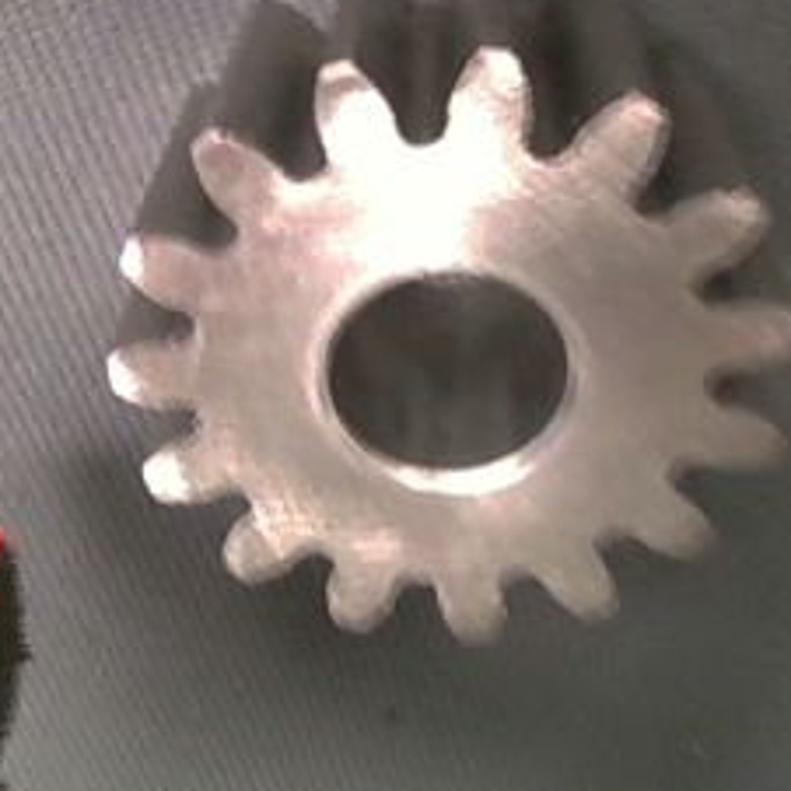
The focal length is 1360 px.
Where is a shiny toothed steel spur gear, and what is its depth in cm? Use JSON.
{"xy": [446, 229], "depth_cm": 7.8}
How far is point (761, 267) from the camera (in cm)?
10.5
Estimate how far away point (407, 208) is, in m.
0.077
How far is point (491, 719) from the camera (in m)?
0.130
